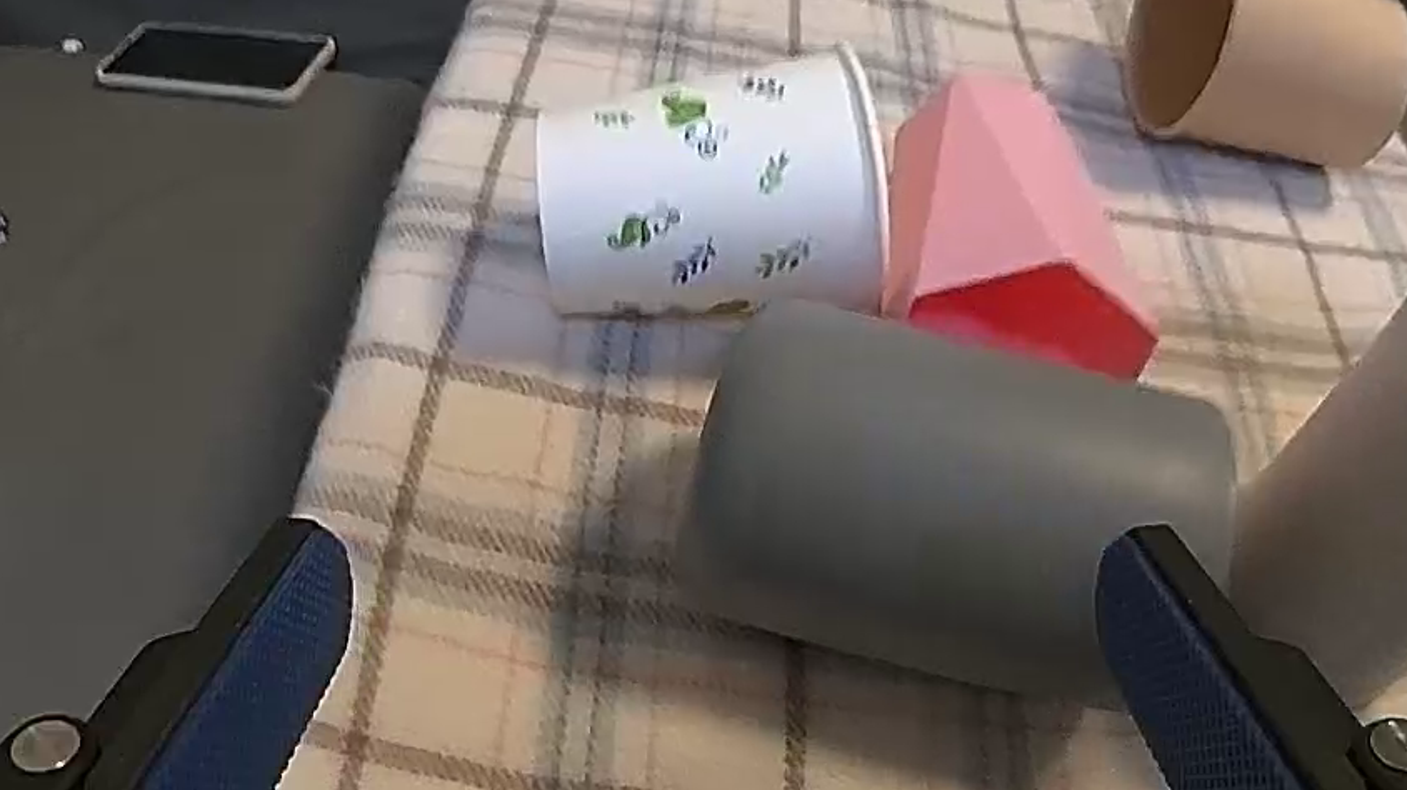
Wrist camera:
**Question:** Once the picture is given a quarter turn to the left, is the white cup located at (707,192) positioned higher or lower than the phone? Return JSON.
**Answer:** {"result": "higher"}

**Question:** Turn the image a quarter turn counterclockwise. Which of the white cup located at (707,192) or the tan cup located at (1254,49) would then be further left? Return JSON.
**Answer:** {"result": "the tan cup"}

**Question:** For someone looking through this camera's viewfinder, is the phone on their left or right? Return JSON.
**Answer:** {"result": "left"}

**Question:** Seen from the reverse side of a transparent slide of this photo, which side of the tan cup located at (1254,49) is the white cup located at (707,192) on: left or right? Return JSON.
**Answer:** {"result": "right"}

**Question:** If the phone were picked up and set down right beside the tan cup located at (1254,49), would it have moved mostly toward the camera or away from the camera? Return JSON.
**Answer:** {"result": "toward the camera"}

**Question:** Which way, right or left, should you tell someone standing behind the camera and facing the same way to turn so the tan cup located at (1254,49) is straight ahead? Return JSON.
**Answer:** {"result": "right"}

